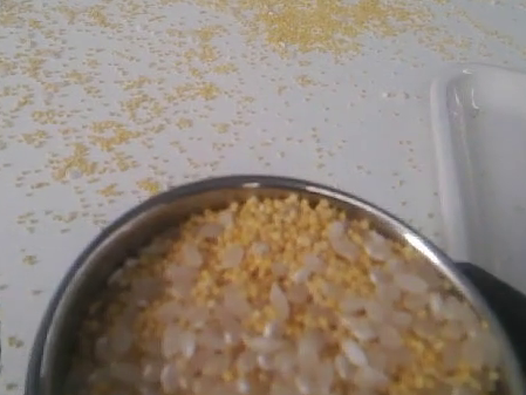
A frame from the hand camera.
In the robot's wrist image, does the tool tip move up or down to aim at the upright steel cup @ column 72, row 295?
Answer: up
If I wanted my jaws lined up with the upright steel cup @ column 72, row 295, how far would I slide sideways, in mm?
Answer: left: 23 mm
